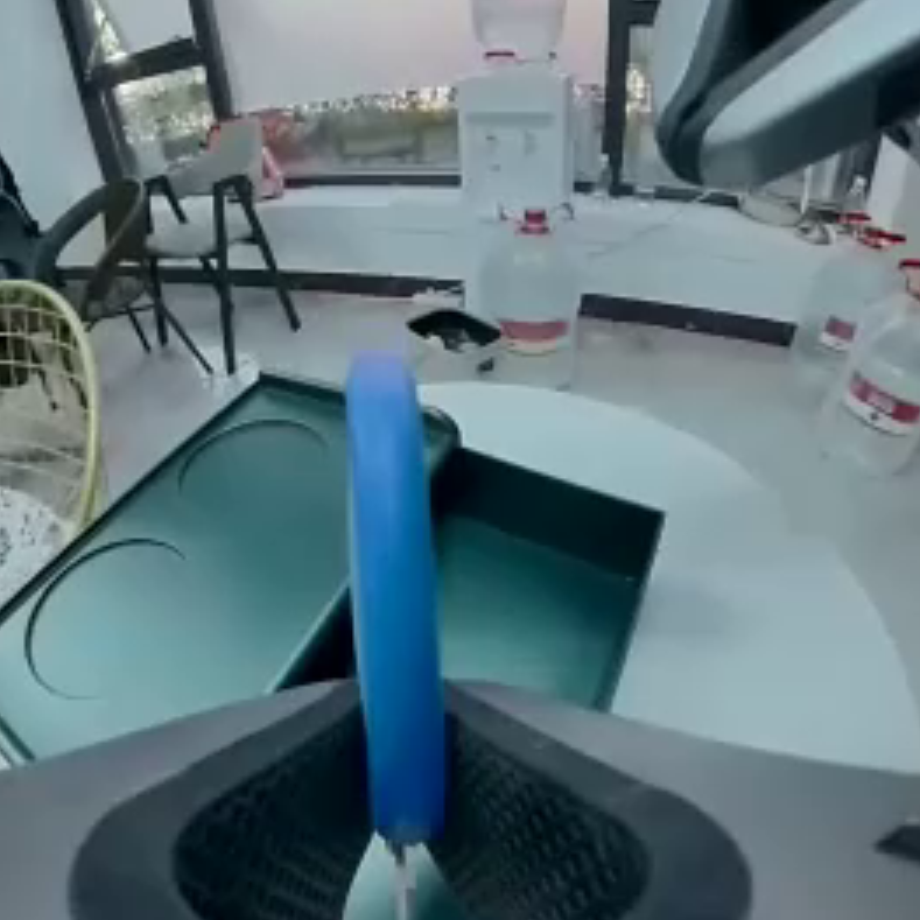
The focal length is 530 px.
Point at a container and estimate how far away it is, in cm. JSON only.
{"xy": [533, 281], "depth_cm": 157.1}
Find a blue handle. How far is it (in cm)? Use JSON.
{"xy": [407, 792], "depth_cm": 7.6}
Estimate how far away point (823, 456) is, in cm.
144.4
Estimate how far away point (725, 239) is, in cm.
182.6
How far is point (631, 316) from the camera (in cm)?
215.3
